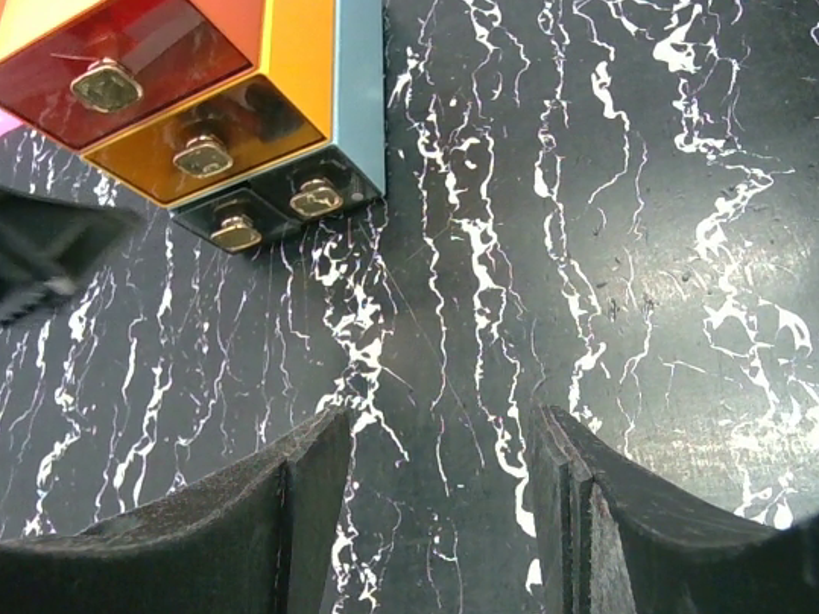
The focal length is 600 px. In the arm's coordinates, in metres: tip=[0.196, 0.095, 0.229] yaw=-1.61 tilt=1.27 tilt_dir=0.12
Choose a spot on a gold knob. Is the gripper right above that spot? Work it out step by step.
Gold knob: at (204, 157)
Spot straight below the gripper: (618, 501)
Gap right in the picture ≈ -0.236 m
Gap up in the picture ≈ 0.229 m
Picture right, in the arm's axes = (cos(yaw), sin(yaw)) = (cos(-1.61), sin(-1.61)) = (-0.039, -0.999)
Picture up, in the arm's axes = (-sin(yaw), cos(yaw)) = (0.999, -0.039)
Move = gap right * picture right + gap up * picture up = -0.236 * (-0.039, -0.999) + 0.229 * (0.999, -0.039) = (0.238, 0.227) m
Goal = tip + move = (0.196, 0.095) + (0.238, 0.227) = (0.434, 0.322) m
Length of the move = sqrt(0.238^2 + 0.227^2) = 0.329 m
Lined up (within 0.02 m)? 0.329 >= 0.02, so no
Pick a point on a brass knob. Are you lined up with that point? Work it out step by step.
Brass knob: at (107, 88)
Spot straight below the gripper: (618, 501)
Gap right in the picture ≈ -0.239 m
Gap up in the picture ≈ 0.230 m
Picture right, in the arm's axes = (cos(yaw), sin(yaw)) = (cos(-1.61), sin(-1.61)) = (-0.039, -0.999)
Picture up, in the arm's axes = (-sin(yaw), cos(yaw)) = (0.999, -0.039)
Move = gap right * picture right + gap up * picture up = -0.239 * (-0.039, -0.999) + 0.230 * (0.999, -0.039) = (0.239, 0.230) m
Goal = tip + move = (0.196, 0.095) + (0.239, 0.230) = (0.435, 0.325) m
Length of the move = sqrt(0.239^2 + 0.230^2) = 0.332 m
Lined up (within 0.02 m)? 0.332 >= 0.02, so no
